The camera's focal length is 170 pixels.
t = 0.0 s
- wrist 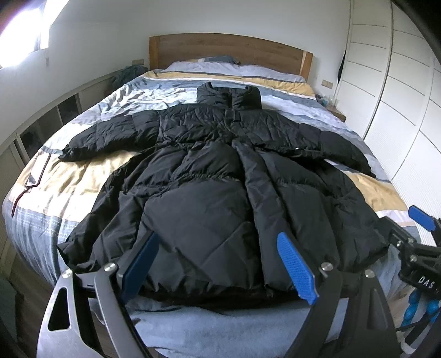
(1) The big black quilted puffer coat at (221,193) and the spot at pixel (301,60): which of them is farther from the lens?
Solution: It would be the spot at pixel (301,60).
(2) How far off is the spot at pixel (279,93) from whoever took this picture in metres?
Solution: Depth: 1.113m.
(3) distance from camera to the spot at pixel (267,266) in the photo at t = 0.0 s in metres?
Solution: 0.171m.
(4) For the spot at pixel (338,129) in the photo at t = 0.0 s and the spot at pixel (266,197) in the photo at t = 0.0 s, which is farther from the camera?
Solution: It's the spot at pixel (338,129) in the photo at t = 0.0 s.
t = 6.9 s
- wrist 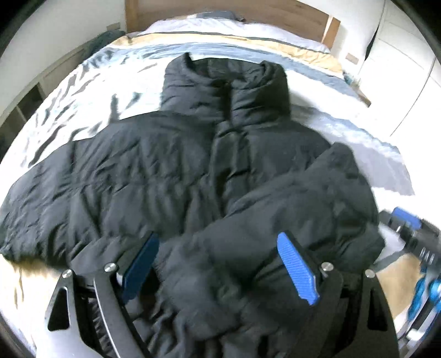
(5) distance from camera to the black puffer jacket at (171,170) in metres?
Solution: The depth is 0.227m.
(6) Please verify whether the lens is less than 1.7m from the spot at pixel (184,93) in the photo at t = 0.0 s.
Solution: Yes
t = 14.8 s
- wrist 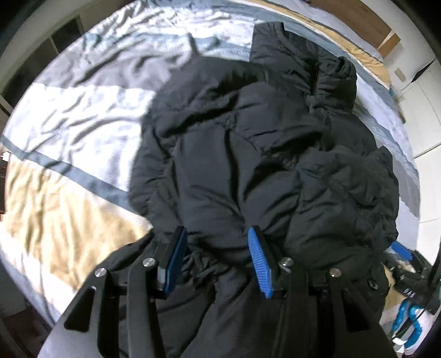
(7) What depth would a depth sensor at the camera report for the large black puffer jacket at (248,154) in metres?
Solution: Close to 0.146m.
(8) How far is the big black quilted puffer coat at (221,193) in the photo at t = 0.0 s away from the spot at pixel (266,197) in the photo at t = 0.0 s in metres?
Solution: It comes to 0.066m.
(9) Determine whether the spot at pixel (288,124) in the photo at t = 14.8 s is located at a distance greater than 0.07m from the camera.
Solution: Yes
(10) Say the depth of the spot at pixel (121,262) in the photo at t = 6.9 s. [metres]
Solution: The camera is 0.072m from the spot at pixel (121,262) in the photo at t = 6.9 s.
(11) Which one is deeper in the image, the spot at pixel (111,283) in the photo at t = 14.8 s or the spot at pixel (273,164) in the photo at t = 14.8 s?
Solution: The spot at pixel (273,164) in the photo at t = 14.8 s is deeper.
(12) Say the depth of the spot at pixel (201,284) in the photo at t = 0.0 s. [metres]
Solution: It's 0.154m away.
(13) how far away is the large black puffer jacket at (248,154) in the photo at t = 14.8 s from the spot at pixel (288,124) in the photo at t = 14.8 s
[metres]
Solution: Roughly 0.051m.
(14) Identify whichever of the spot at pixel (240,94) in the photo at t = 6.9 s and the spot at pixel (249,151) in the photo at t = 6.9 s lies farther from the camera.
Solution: The spot at pixel (240,94) in the photo at t = 6.9 s, I'd say.
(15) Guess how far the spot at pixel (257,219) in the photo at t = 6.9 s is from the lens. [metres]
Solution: It's 0.158m away.
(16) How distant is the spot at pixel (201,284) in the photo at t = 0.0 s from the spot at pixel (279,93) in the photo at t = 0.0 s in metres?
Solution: Looks like 1.345m.
